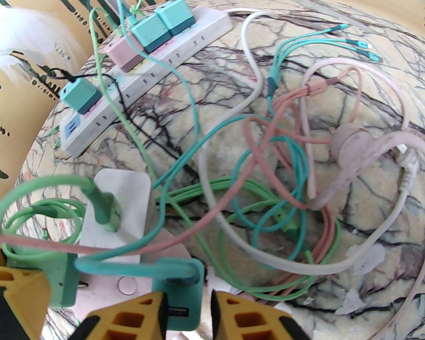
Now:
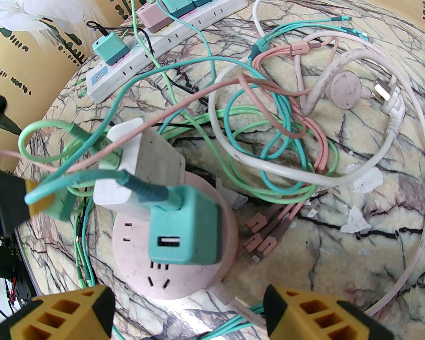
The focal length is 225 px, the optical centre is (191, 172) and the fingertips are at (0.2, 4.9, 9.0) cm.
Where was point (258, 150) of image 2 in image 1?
[252, 236]
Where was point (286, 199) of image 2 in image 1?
[283, 295]
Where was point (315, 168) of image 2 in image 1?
[314, 256]
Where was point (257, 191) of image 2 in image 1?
[252, 290]
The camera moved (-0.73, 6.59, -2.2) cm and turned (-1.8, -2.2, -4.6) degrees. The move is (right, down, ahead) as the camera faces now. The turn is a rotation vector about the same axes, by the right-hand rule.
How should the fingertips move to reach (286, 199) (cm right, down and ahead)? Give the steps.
In image 1: (283, 295)
Lens distortion: too large to triangulate
Estimated depth: about 14.6 cm
Right of the camera: about 6.7 cm
Down from the camera: about 1.9 cm
From the fingertips = (right, down, depth) - fingertips = (6.7, 1.9, 14.6) - (0.2, 4.9, 9.0) = (6.5, -3.0, 5.6) cm
Between the fingers? no
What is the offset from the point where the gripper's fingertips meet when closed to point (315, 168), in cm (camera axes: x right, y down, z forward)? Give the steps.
In image 1: (314, 256)
Lens distortion: too large to triangulate
Estimated depth: about 14.9 cm
Right of the camera: about 9.4 cm
Down from the camera: about -0.3 cm
From the fingertips = (right, down, depth) - fingertips = (9.4, -0.3, 14.9) - (0.2, 4.9, 9.0) = (9.2, -5.2, 5.9) cm
Between the fingers? no
